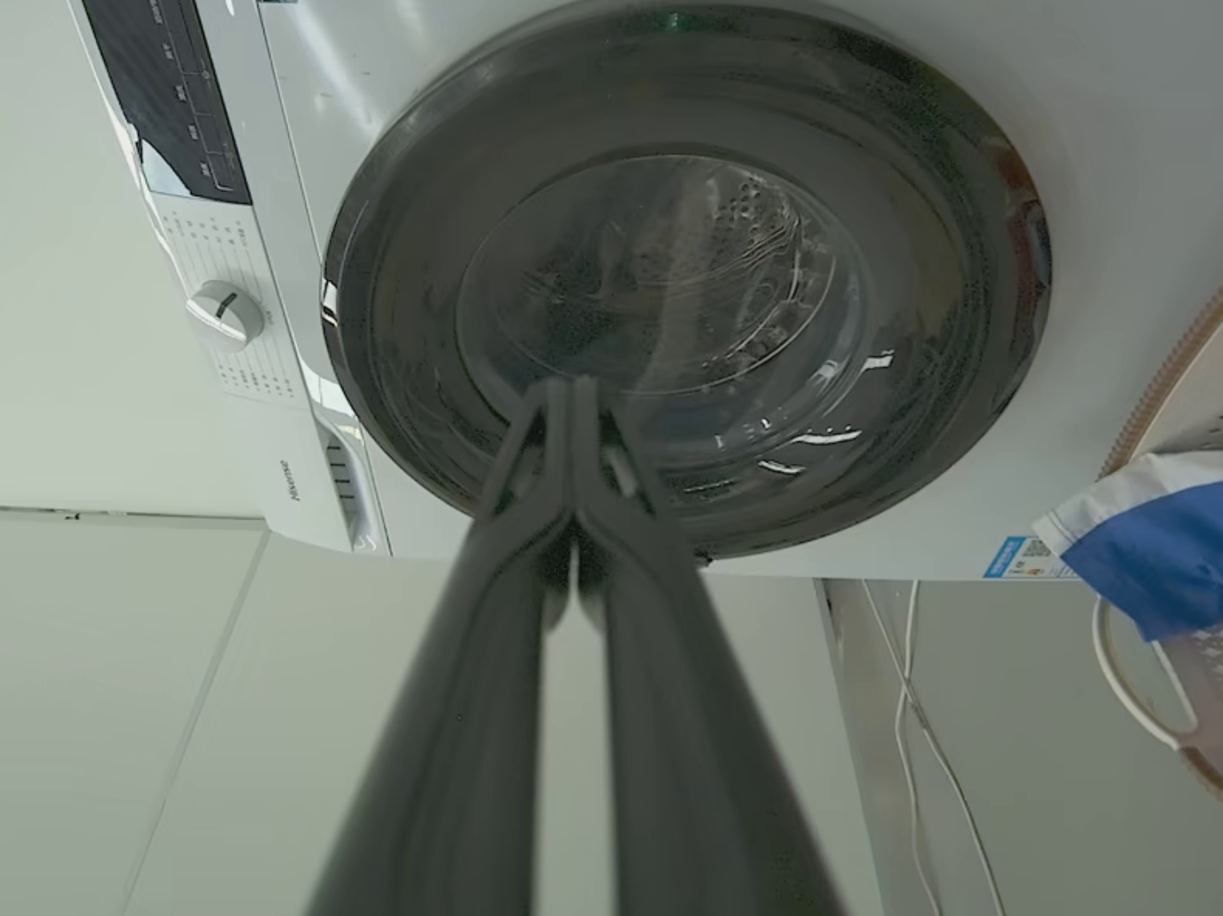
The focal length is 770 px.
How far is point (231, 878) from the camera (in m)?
1.22
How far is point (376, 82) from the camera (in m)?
0.46
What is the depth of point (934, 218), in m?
0.45
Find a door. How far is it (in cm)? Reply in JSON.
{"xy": [686, 273], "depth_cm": 57.2}
